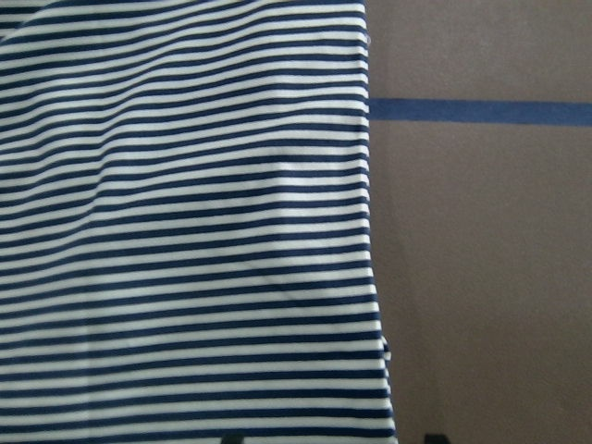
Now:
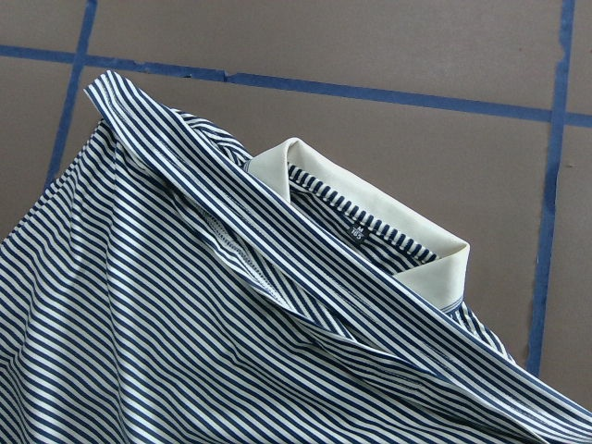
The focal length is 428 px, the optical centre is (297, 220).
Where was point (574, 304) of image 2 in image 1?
out of view
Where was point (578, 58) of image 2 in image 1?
out of view
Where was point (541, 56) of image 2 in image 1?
out of view
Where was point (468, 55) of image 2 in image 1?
out of view
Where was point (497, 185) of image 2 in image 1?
out of view
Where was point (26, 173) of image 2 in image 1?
out of view
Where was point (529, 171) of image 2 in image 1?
out of view
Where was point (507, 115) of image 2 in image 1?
out of view
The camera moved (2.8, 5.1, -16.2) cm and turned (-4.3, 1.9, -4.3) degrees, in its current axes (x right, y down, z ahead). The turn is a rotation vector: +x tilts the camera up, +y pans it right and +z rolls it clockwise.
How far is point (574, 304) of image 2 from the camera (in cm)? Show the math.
Match in image 1: out of view, so can't triangulate
Estimated depth ≈ 31.0 cm
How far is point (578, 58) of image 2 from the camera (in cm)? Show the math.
Match in image 1: out of view, so can't triangulate
Estimated depth ≈ 33.3 cm
